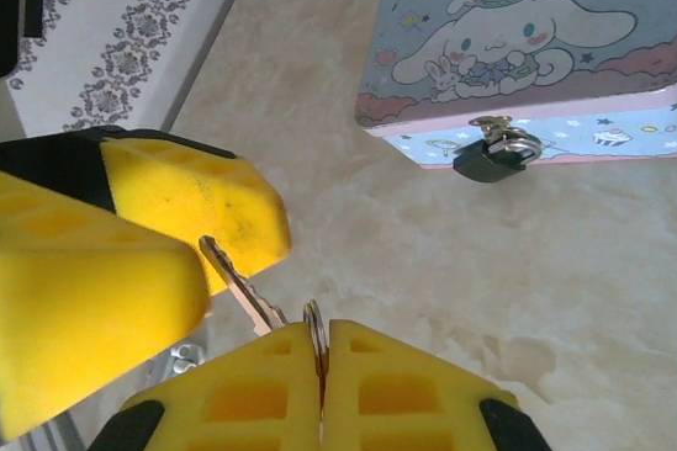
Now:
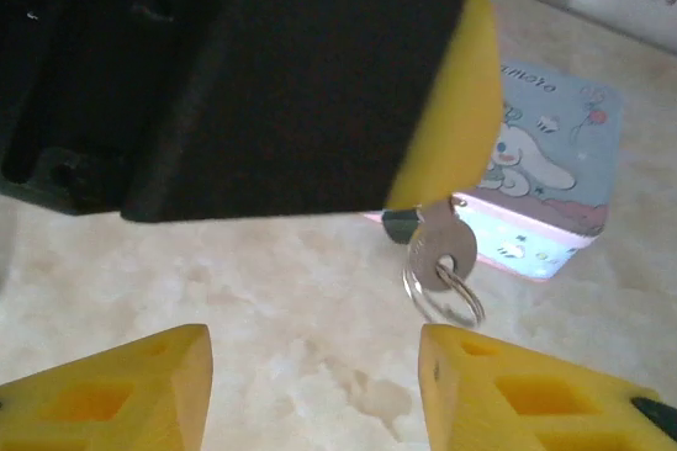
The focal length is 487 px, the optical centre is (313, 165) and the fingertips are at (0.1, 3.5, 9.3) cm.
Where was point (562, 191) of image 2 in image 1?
[620, 43]
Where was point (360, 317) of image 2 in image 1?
[475, 276]
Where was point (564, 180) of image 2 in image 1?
[619, 27]
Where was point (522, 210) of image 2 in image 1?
[571, 94]
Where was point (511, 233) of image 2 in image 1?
[588, 122]
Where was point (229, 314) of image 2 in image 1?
[358, 314]
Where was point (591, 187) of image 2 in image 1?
[660, 16]
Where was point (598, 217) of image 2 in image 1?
out of view
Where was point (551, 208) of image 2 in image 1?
[609, 73]
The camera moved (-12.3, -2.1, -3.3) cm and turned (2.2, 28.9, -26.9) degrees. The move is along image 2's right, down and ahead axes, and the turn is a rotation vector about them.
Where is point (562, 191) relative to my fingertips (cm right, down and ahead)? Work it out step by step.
Match in image 1: (620, 43)
Lens distortion: small
With the camera's turn undone = (620, 43) rotated by (-2.2, -28.9, 26.9) degrees = (361, 156)
Parallax in x = 361 − 562 = -201 px
Pixels from centre = 361 − 313 = 48 px
Depth = (focal length × move right − pixels from centre × move ahead) / parallax = (487 × (-12.3) − 48 × (-3.3)) / (-201) = (-5990.1 − (-158.4)) / (-201) = -5831.7 / (-201) = 29.0 cm
Right of the camera ≈ 15.0 cm
Down from the camera ≈ 1.6 cm
Offset = (right, down, depth) − fingertips = (15.0, 1.6, 29.0) − (0.1, 3.5, 9.3) = (14.9, -1.9, 19.7) cm
Would the fingertips close on that exact spot? no
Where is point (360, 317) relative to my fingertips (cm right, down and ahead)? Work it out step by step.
Match in image 1: (475, 276)
Lens distortion: small
With the camera's turn undone = (475, 276) rotated by (-2.2, -28.9, 26.9) degrees = (159, 298)
Parallax in x = 159 − 360 = -201 px
Pixels from centre = 159 − 313 = -154 px
Depth = (focal length × move right − pixels from centre × move ahead) / parallax = (487 × (-12.3) − (-154) × (-3.3)) / (-201) = (-5990.1 − 508.2) / (-201) = -6498.3 / (-201) = 32.3 cm
Right of the camera = (x − centre x) × depth / focal length = (360 − 313) × 32.3 / 487 = 3.1 cm
Down from the camera = (y − centre y) × depth / focal length = (317 − 165) × 32.3 / 487 = 10.1 cm
Offset = (right, down, depth) − fingertips = (3.1, 10.1, 32.3) − (0.1, 3.5, 9.3) = (3.0, 6.6, 23.0) cm
Would the fingertips close on that exact spot? no
